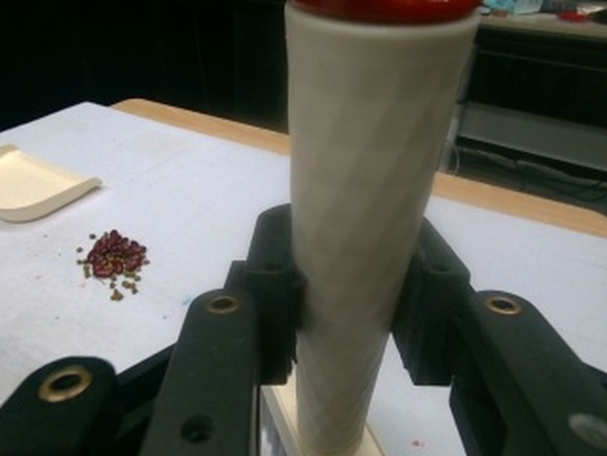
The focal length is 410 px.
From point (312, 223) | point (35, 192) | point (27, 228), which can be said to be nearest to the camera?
point (312, 223)

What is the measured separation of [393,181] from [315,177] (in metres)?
0.013

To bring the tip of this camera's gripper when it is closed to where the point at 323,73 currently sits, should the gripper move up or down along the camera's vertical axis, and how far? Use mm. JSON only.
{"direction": "up", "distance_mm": 28}

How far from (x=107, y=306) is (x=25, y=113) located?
1.275 meters

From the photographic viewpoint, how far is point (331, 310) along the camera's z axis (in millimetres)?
83

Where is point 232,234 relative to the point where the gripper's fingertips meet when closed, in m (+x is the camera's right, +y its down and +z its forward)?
(-0.081, 0.000, 0.304)

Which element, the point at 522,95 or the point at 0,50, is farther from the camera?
the point at 522,95

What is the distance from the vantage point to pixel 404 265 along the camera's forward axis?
81 mm

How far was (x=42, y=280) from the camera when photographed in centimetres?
35.8

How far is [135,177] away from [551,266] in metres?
0.463

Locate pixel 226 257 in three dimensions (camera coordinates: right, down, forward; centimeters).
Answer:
(-7.2, 2.8, 38.7)

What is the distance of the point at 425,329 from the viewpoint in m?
0.079

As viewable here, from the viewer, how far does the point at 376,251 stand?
2.91 inches

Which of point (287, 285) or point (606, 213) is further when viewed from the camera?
point (606, 213)

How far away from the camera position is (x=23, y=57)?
1246mm

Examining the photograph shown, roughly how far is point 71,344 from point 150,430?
0.305m

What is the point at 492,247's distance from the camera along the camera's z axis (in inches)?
15.82

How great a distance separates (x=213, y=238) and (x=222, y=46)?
1.391m

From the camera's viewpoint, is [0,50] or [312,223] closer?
[312,223]

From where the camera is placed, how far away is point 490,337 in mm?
63

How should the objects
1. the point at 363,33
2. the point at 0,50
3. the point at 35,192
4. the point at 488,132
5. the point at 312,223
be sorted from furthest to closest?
1. the point at 488,132
2. the point at 0,50
3. the point at 35,192
4. the point at 312,223
5. the point at 363,33

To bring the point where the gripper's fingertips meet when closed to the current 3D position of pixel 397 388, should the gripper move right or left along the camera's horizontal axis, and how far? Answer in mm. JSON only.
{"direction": "right", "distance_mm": 55}

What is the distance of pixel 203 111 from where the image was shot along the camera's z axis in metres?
1.713

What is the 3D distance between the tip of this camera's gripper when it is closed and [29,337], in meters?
0.300

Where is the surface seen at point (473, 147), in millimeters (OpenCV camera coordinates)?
(756, -359, 1827)

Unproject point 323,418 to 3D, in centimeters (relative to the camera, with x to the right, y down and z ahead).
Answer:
(0.6, 5.2, 11.3)

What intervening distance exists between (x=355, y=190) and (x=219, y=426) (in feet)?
0.127
